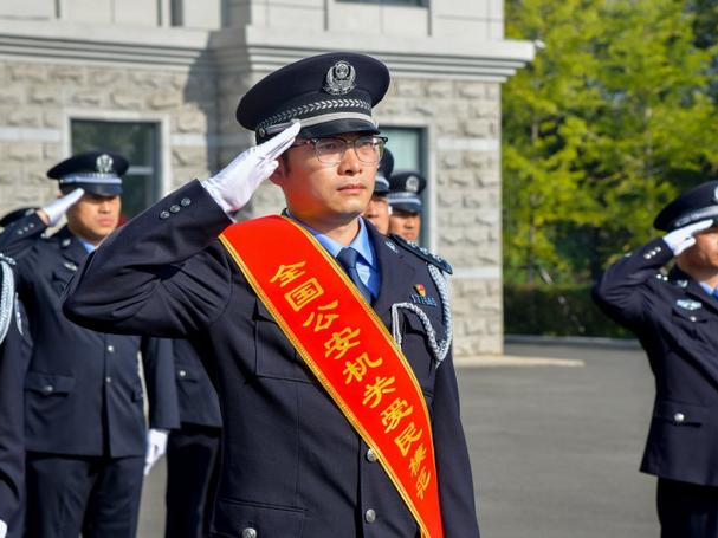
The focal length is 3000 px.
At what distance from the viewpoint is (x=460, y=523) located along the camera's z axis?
7.49 m

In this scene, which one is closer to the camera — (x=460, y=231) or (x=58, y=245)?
(x=58, y=245)

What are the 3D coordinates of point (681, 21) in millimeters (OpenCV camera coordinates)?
(7081, -5421, 65679)

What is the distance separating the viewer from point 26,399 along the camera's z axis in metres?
13.6

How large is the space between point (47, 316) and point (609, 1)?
58413mm

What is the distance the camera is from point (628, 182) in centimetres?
6454

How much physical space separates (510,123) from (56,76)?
1349 inches

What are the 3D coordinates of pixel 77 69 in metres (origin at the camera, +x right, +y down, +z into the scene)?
(-3.19, -2.27, 33.99)

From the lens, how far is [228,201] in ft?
22.7

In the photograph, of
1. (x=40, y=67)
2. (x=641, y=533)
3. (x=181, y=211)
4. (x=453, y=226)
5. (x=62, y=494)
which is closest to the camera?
(x=181, y=211)

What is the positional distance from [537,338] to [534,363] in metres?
15.2

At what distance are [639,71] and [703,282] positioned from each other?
1999 inches

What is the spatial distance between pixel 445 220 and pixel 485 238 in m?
1.11

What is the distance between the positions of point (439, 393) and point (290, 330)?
0.56 meters

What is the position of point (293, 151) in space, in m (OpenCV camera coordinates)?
(-0.16, -0.29, 7.30)

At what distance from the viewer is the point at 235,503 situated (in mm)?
7114

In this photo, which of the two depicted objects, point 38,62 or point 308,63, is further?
point 38,62

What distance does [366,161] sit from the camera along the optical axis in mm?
7269

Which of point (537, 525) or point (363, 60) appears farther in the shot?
point (537, 525)

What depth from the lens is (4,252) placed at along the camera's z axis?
1399 centimetres

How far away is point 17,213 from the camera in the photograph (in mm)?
16618

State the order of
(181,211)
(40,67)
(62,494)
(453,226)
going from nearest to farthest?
(181,211) → (62,494) → (40,67) → (453,226)

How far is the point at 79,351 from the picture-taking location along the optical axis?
13653 mm
